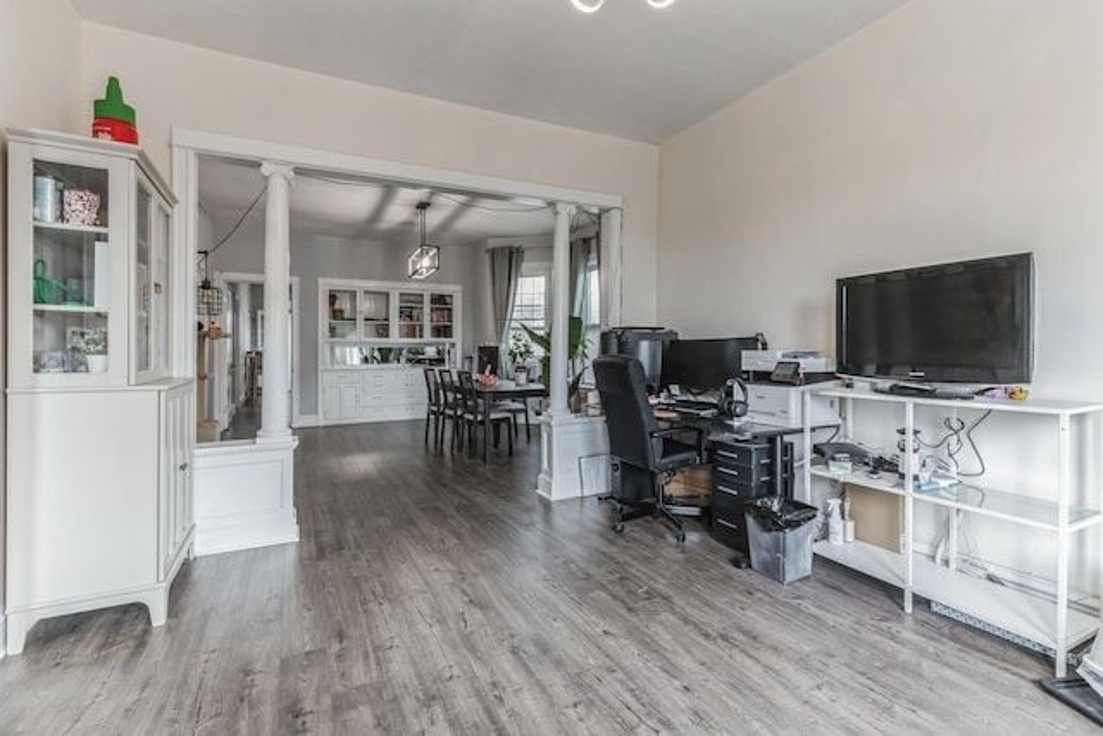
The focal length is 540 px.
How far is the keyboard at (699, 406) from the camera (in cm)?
387.9
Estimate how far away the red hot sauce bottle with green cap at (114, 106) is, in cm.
254.3
